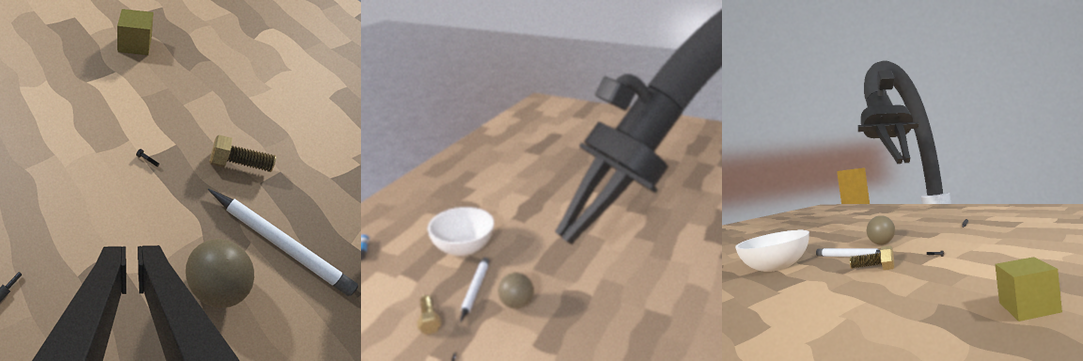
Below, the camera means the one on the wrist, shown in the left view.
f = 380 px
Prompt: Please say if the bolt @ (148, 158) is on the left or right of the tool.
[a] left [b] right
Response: b

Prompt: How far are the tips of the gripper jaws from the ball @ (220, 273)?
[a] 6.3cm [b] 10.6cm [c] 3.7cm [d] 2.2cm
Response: b

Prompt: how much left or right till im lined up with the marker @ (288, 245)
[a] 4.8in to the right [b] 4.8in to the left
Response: a

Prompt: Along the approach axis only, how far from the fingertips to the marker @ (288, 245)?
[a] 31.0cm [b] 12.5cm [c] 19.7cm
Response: b

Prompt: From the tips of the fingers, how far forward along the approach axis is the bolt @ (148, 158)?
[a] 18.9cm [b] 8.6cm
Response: a

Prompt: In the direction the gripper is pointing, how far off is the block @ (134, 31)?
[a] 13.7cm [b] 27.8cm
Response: b

